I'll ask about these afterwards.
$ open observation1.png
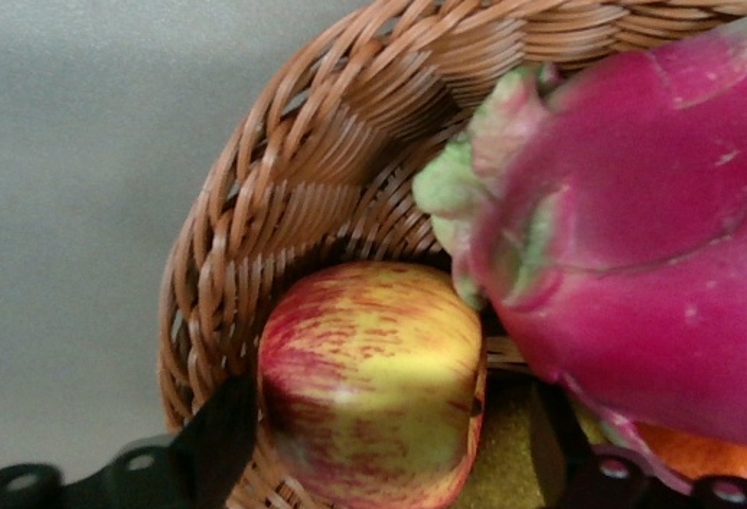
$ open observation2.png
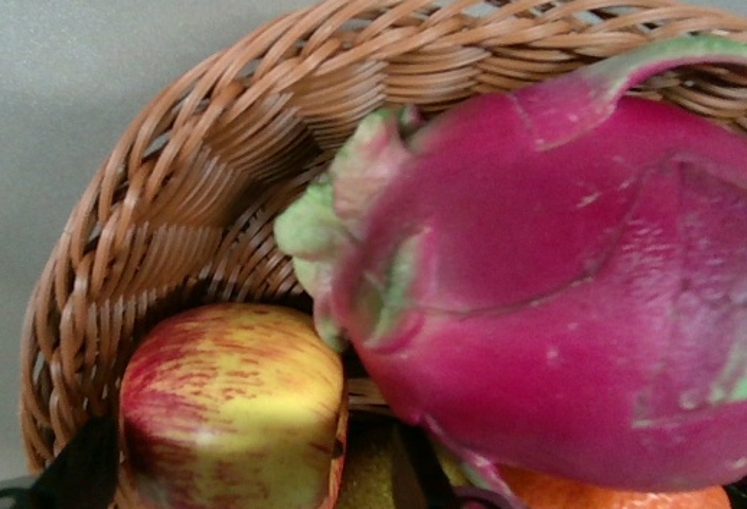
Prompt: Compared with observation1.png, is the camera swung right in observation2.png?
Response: yes

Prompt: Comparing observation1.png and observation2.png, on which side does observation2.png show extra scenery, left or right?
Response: right

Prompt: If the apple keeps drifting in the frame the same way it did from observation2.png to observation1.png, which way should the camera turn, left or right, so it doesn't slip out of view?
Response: right

